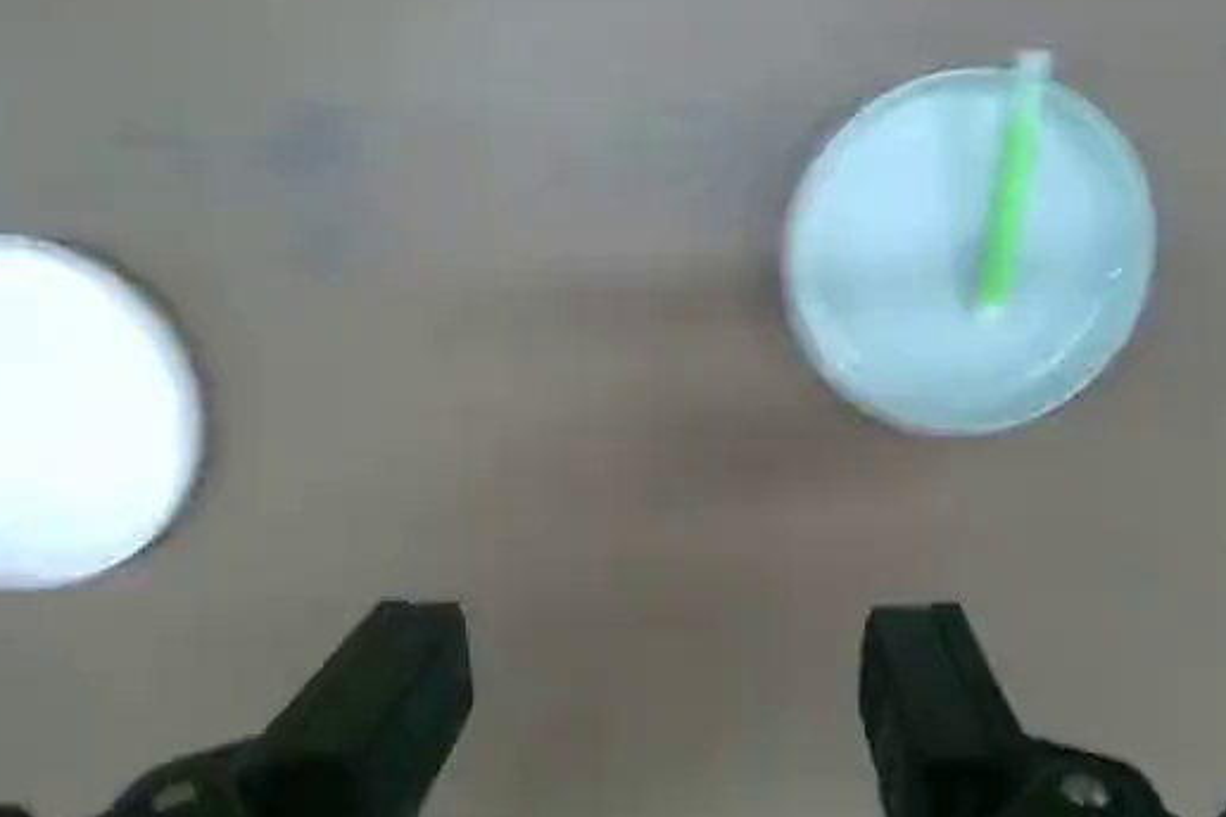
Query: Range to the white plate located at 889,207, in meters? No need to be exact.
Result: About 0.47 meters.
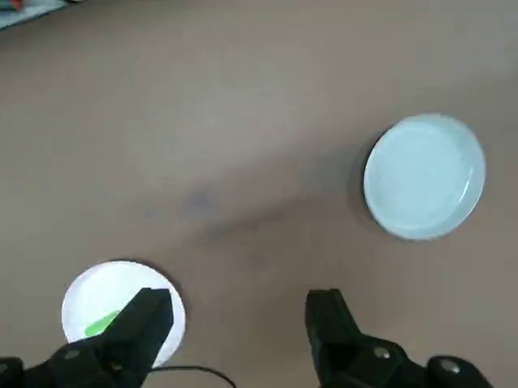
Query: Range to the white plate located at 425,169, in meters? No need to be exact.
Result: About 0.47 meters.
